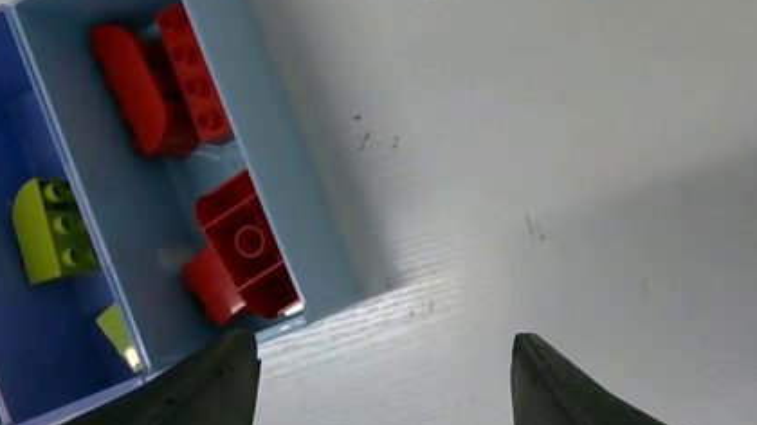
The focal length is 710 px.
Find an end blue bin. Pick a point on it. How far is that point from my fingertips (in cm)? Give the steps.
Where the fingertips would meet: pixel (381, 348), depth ≈ 14.9 cm
End blue bin: pixel (137, 198), depth ≈ 31.4 cm
Ahead = object depth − fingertip depth = 31.4 − 14.9 = 16.5 cm
Right of the fingertips ≈ -11.5 cm
Down from the fingertips ≈ -4.5 cm
Distance = √(ahead² + right² + down²) = √(16.5² + (-11.5)² + (-4.5)²) = 20.6 cm
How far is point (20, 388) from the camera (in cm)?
31.0
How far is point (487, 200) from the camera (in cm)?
31.7
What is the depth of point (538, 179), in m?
0.311
